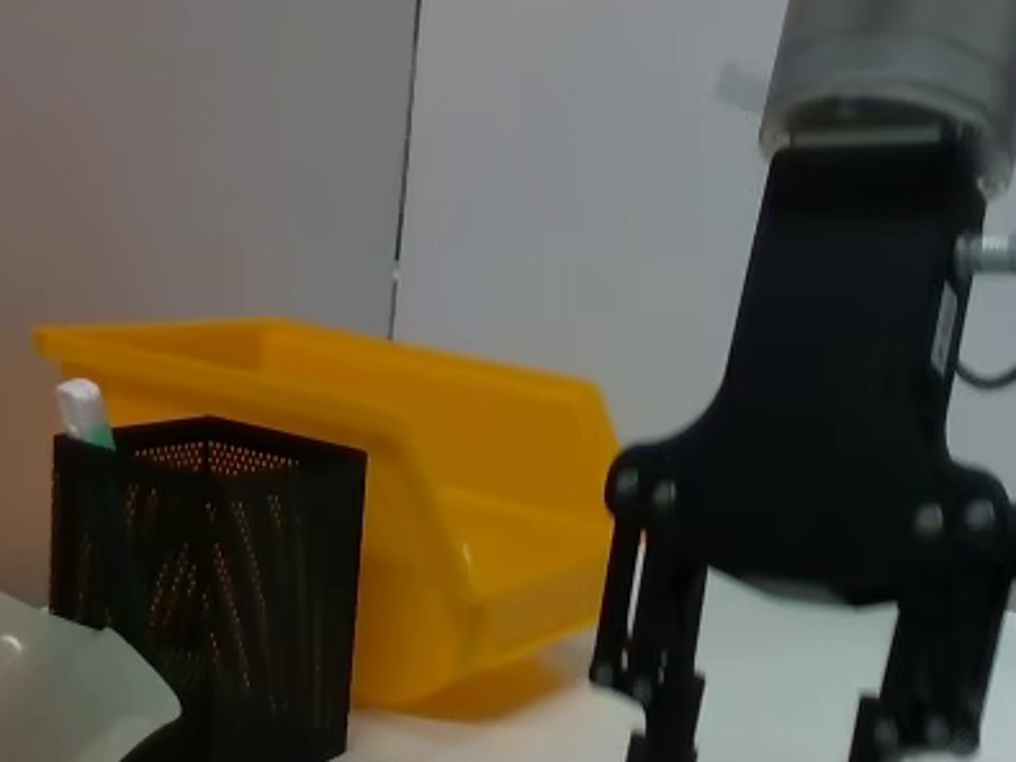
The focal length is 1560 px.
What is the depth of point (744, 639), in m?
0.746
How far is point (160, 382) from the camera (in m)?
0.606
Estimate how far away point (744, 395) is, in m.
0.329
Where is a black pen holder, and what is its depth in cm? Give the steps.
Pixel: (209, 608)
Edges: (53, 609), (356, 621)
Span in the image = sqrt((356 - 53)^2 + (621 - 609)^2) = 303 px
Physical span ≈ 9.7 cm
Depth = focal length * physical span / span in the image = 1560 * 9.7 / 303 = 49.9 cm
